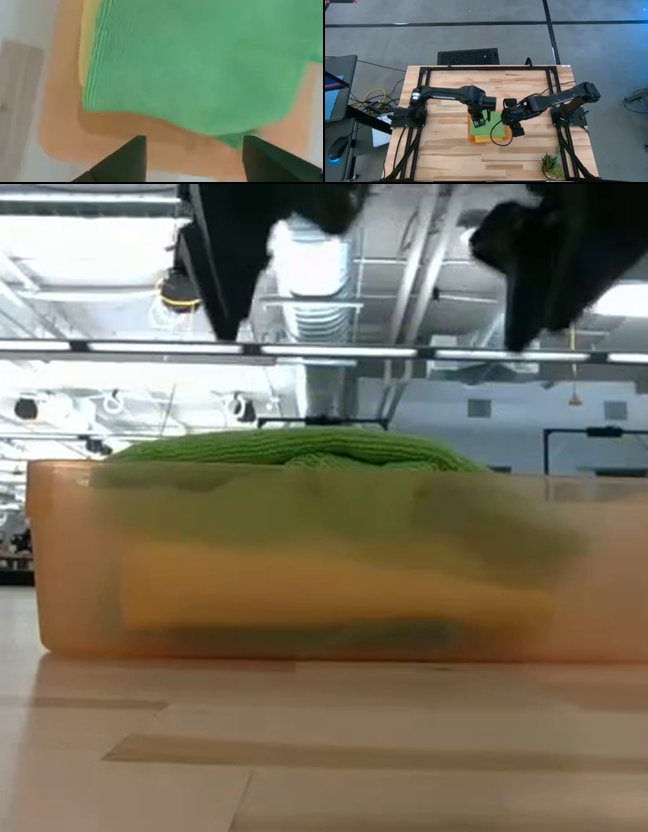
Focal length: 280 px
Operator: Pixel 171,29 is it farther from camera than pixel 39,25?
Robot: No
Operator: What's the distance from my viewpoint to pixel 198,4, in centimetres? Tell me briefly.
Robot: Roughly 18.3cm from the viewpoint.
Operator: camera to pixel 62,150 distance pls
[centimetres] Tell me briefly.
Robot: Close to 24.7cm.
Operator: For this image, is the camera closer to pixel 220,103 or not, when compared with pixel 57,99?
Robot: Yes
Operator: In this picture, how far from the camera is pixel 158,168, in centimetres? Tell me briefly.
Robot: Around 25.3cm.
Operator: dist pixel 220,103 to pixel 57,99, in centimetres? Answer in a sentence.
Robot: It's about 14.1cm.
